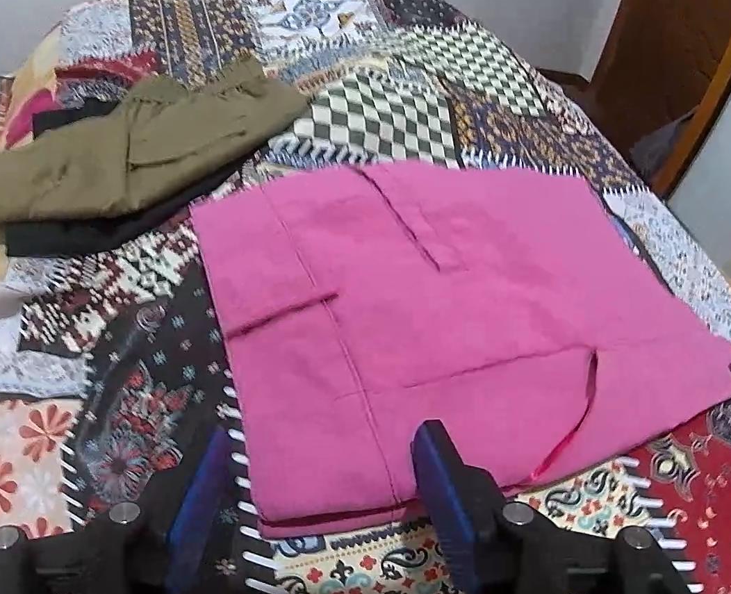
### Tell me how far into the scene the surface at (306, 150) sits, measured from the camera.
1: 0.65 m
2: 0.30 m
2: 0.30 m

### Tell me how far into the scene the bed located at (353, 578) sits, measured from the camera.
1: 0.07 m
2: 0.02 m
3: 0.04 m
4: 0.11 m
4: 0.11 m

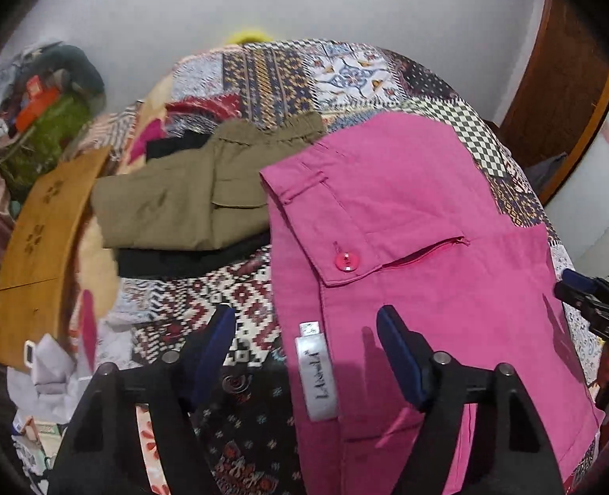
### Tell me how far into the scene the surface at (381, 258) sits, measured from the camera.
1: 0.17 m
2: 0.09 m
1: 0.17 m

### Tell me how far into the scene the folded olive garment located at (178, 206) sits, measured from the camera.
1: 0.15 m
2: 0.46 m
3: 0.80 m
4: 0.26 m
4: 0.26 m

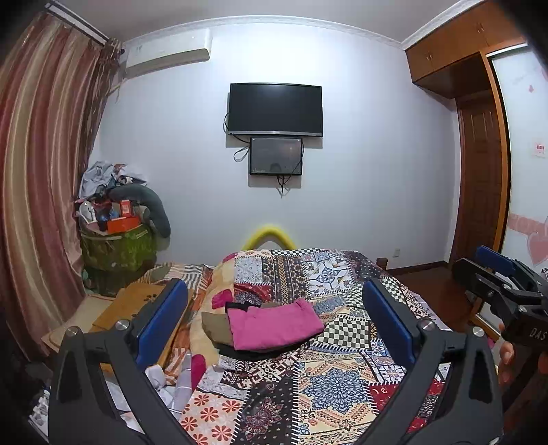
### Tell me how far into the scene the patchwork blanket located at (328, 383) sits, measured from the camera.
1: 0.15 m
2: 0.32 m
2: 0.32 m

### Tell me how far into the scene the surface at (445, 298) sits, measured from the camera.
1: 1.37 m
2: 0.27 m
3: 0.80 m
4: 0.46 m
1: 1.37 m

